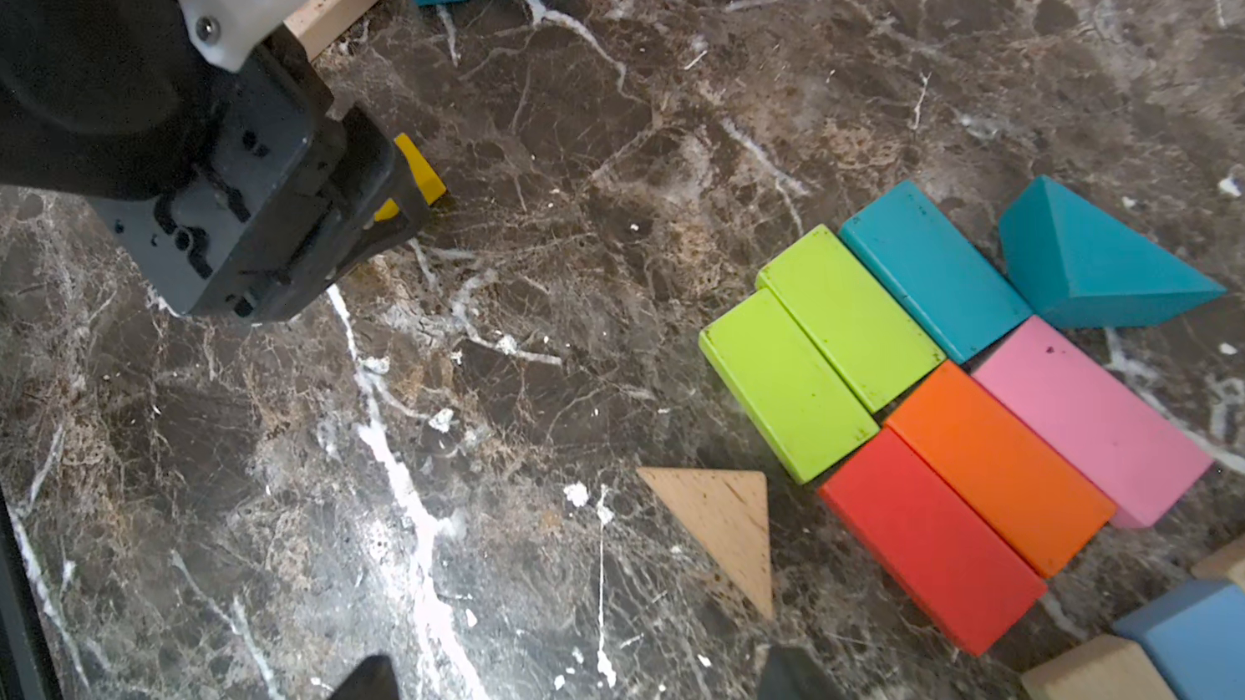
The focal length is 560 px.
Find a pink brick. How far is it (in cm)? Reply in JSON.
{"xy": [1090, 419], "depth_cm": 17.4}
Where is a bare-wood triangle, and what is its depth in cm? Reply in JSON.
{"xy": [725, 527], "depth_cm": 17.3}
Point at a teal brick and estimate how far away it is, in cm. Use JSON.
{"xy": [933, 266], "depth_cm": 19.5}
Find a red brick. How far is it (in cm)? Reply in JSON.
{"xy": [930, 540], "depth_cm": 17.3}
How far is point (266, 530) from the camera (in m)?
0.234
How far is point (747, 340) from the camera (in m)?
0.200
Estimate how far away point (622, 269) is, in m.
0.233
